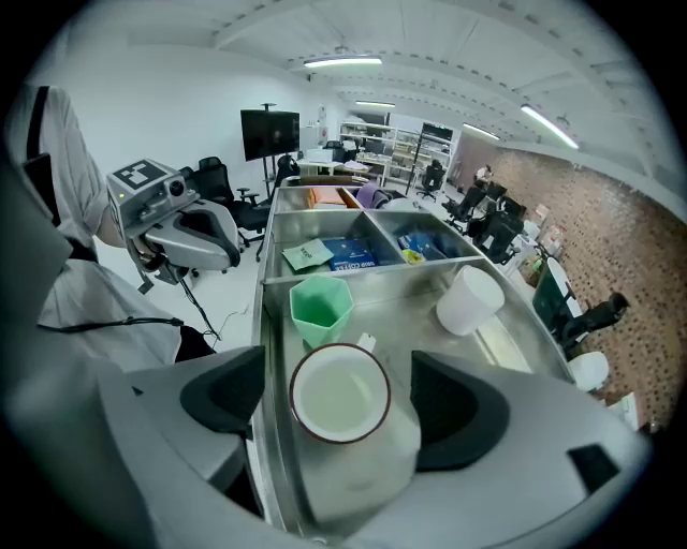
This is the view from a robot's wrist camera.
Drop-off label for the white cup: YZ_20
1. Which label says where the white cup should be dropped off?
YZ_20
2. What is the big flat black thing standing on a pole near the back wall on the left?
It is a large screen on a stand.
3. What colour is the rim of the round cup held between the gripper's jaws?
The rim is dark brown.
4. Between the green cup near (321, 306) and point (420, 370), which is nearer the lens?
Point (420, 370)
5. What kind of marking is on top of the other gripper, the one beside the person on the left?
It has a black and white square marker pattern, like a fiducial tag.
